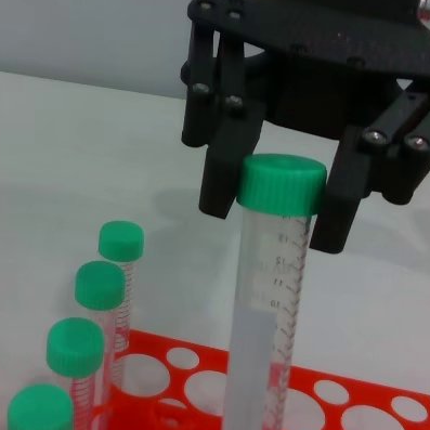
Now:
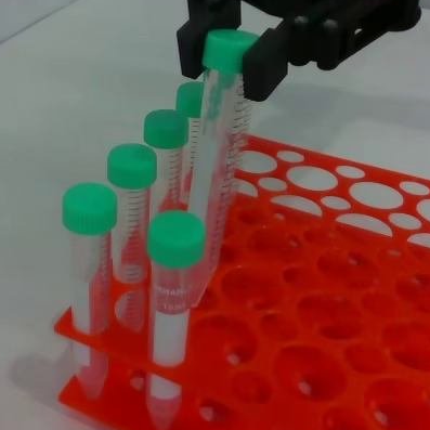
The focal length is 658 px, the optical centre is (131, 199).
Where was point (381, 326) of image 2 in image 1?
out of view
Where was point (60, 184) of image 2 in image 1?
out of view
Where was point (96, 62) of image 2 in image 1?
out of view
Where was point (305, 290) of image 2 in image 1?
out of view
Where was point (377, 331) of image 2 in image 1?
out of view
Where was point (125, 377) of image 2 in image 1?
out of view
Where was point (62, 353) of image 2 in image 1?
out of view
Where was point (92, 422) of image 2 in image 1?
out of view
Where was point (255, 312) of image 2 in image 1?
out of view
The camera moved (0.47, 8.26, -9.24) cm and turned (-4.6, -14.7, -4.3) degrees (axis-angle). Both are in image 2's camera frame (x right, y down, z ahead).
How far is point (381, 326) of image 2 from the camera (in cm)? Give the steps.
Same point in image 1: out of view, so can't triangulate
Depth by eye ~ 28.1 cm
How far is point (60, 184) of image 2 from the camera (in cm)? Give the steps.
Same point in image 1: out of view, so can't triangulate
Depth by eye ~ 45.6 cm
